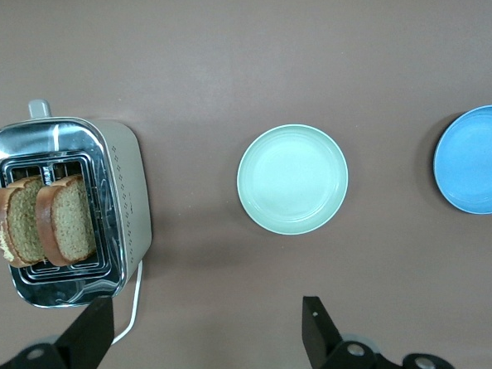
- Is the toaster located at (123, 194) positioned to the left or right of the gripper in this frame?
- left
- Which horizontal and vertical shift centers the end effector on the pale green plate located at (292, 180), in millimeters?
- right 125 millimeters, up 26 millimeters
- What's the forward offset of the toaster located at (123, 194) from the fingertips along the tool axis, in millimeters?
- 281 millimeters
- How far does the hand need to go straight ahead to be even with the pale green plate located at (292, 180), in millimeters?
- 428 millimeters
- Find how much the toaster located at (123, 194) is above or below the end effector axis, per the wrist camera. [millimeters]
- up 19 millimeters
